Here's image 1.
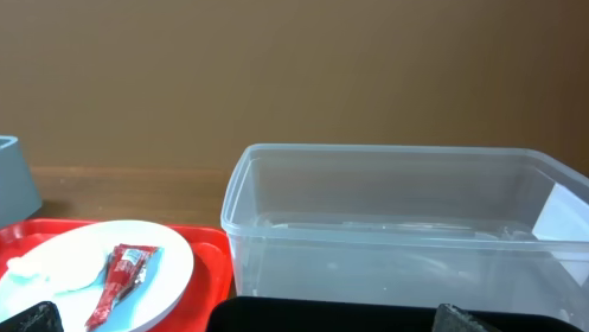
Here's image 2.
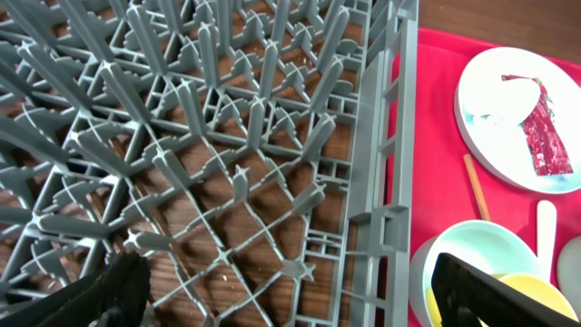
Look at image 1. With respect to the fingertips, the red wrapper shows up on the left side of the frame.
